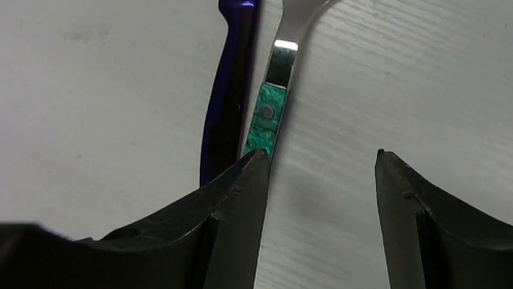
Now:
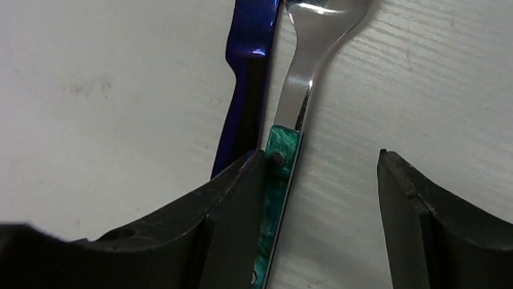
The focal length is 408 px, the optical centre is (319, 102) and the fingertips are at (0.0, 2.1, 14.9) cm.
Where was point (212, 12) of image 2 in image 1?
out of view
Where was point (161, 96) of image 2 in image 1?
[155, 42]
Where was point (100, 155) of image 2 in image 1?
[98, 96]
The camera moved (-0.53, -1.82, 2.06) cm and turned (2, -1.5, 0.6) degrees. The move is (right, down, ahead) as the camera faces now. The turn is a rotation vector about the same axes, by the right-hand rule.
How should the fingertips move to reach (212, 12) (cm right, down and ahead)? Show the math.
Match in image 1: out of view, so can't triangulate
Depth by eye ≈ 17.1 cm
Right of the camera = (x - centre x) * depth / focal length = (212 - 319) * 17.1 / 408 = -4.5 cm
Down from the camera = (y - centre y) * depth / focal length = (12 - 102) * 17.1 / 408 = -3.8 cm
From the fingertips = (right, down, depth) - fingertips = (-4.5, -3.8, 17.1) - (0.0, 2.1, 14.9) = (-4.5, -5.9, 2.2) cm
If I closed now, would that point be between the fingertips? no
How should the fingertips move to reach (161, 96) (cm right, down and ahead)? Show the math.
Match in image 1: (155, 42)
Lens distortion: small
Without the rotation = (155, 42) rotated by (-2, 1.5, -0.6) degrees = (167, 59)
Disparity in y = 59 - 96 = -37 px
Pixels from centre = 59 - 102 = -43 px
Depth = (focal length * move down - pixels from centre * move ahead) / disparity = (408 * (-1.82) - (-43) * 2.06) / (-37) = (-742.56 - (-88.58)) / (-37) = -653.98 / (-37) = 17.7 cm
Right of the camera = (x - centre x) * depth / focal length = (161 - 319) * 17.7 / 408 = -6.9 cm
Down from the camera = (y - centre y) * depth / focal length = (96 - 102) * 17.7 / 408 = -0.3 cm
From the fingertips = (right, down, depth) - fingertips = (-6.9, -0.3, 17.7) - (0.0, 2.1, 14.9) = (-6.9, -2.4, 2.8) cm
If I closed now, would that point be between the fingertips? no
